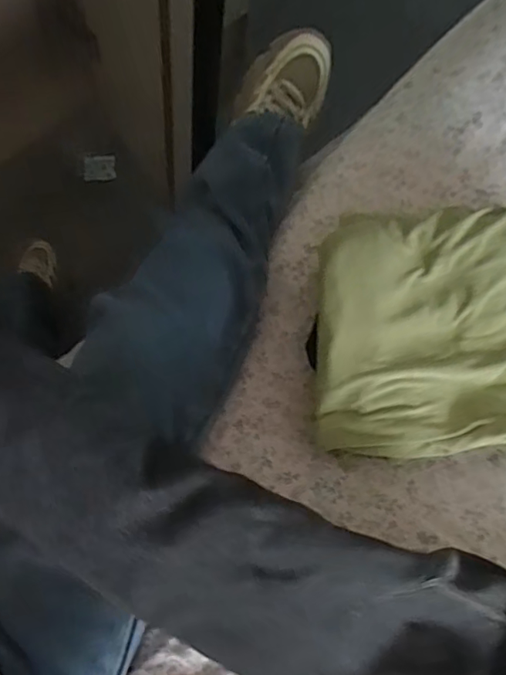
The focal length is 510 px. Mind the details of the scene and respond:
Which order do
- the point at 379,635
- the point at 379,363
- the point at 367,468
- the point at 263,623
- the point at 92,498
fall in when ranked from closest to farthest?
1. the point at 92,498
2. the point at 263,623
3. the point at 379,635
4. the point at 379,363
5. the point at 367,468

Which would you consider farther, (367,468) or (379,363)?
(367,468)

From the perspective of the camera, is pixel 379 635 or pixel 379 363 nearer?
pixel 379 635

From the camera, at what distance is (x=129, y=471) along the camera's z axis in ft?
0.818

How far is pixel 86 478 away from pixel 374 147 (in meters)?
0.522

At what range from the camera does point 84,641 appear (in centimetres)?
34.5

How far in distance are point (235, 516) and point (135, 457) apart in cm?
6.9

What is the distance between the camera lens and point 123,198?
1257 mm

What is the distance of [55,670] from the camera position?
0.328 meters

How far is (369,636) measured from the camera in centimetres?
32.5

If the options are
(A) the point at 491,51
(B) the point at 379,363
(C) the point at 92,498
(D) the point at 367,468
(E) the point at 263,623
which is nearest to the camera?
(C) the point at 92,498

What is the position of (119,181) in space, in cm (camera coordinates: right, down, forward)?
(-31.4, -31.8, 123.2)

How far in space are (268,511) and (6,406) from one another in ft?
0.506

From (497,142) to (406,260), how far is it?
9.82 inches

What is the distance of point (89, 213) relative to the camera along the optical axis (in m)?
1.263

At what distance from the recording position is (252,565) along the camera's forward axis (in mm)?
281

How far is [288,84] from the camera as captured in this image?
707 mm

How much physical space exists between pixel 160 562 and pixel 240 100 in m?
0.638

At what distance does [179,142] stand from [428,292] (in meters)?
0.531

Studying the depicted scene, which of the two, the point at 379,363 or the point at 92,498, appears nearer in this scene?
the point at 92,498

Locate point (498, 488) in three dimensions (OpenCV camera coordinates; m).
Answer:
(0.234, 0.156, 0.499)

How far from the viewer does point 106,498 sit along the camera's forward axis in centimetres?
23.9

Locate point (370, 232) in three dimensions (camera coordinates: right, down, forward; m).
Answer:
(0.093, -0.074, 0.472)
